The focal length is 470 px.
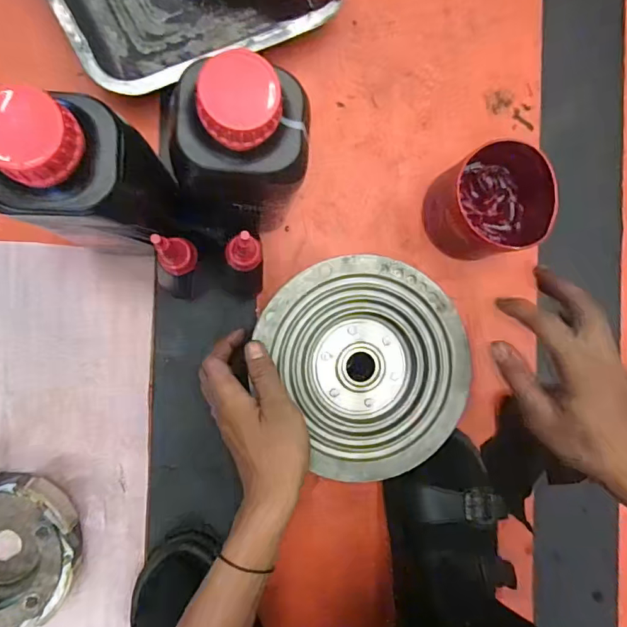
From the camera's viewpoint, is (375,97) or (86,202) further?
(375,97)

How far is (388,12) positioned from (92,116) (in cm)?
38.1

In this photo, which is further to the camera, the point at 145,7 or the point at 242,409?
the point at 145,7

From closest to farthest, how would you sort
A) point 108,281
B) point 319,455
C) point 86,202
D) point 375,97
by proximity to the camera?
point 86,202
point 319,455
point 108,281
point 375,97

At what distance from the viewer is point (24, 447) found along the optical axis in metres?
0.436

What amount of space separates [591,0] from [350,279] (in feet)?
1.464

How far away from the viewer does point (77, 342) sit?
0.440m

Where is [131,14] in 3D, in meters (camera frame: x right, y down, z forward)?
(-0.176, -0.289, 0.441)

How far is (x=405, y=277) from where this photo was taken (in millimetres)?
384

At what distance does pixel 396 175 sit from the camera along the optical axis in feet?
1.605

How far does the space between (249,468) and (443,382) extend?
6.86 inches

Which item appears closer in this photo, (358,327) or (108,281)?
(358,327)

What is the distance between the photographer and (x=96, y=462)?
1.451 feet

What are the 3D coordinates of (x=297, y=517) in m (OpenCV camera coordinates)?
(-0.017, 0.213, 0.491)

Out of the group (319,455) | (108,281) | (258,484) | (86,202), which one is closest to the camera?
(86,202)

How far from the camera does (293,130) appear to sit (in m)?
0.268

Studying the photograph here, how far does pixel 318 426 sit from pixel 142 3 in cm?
43.6

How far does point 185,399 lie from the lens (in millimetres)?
466

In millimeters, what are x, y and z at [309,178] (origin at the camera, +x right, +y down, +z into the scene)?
(-4, -140, 478)

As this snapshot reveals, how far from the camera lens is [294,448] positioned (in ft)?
1.084

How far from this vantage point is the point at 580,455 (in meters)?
0.326

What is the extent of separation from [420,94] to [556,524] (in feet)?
1.624

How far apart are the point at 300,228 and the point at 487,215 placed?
19.1cm
